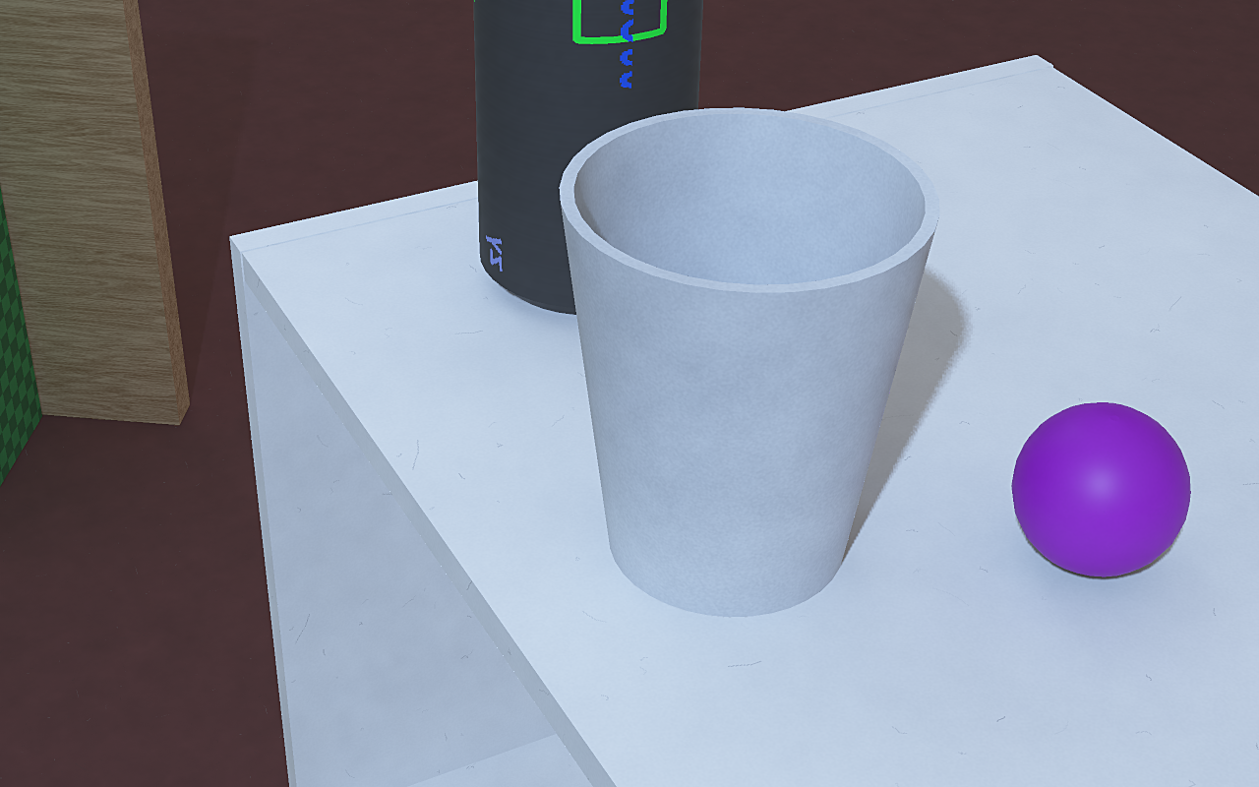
**Question:** What depth does the camera see the ball at (x=1101, y=489) at?
**Answer:** 42.4 cm.

**Question:** Taking depth into account, what's the distance between the cup at (x=739, y=369) and the ball at (x=1101, y=489)?
**Answer:** 9.4 cm.

**Question:** please estimate depth for point (x=1202, y=153)
**Answer:** 366.0 cm.

**Question:** Which is farther out, point (x=254, y=555) or the cup at (x=739, y=369)?
**Answer:** Point (x=254, y=555).

**Question:** Are the camera and point (x=186, y=269) more than 200 cm apart? Return a boolean.
**Answer:** True

**Question:** Point (x=605, y=314) and point (x=96, y=243): how much farther off is the second one?
**Answer:** 230.1 cm.

